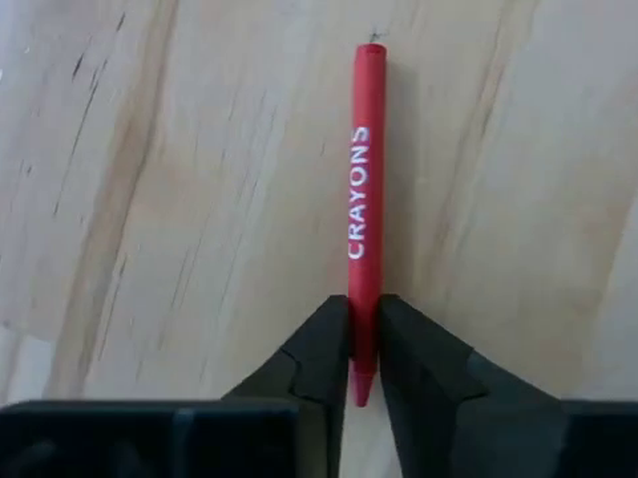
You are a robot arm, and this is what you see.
* **the spot at pixel (277, 311) camera depth (metres):** 0.10
* **distance from camera to the spot at pixel (492, 116) (metres):** 0.09
* **sensor-to-spot at pixel (532, 266) distance (metres):** 0.09
